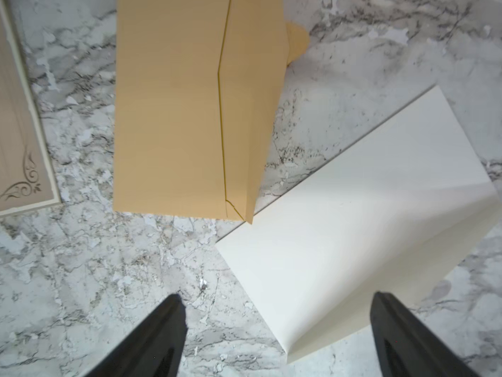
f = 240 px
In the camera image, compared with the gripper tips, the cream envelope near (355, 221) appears higher.
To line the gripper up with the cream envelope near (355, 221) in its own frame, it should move 7 cm right and 3 cm down.
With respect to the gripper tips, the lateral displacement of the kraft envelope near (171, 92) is 8 cm left.
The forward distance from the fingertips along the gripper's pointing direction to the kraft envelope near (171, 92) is 14 cm.
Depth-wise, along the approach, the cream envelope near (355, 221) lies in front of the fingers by 10 cm.
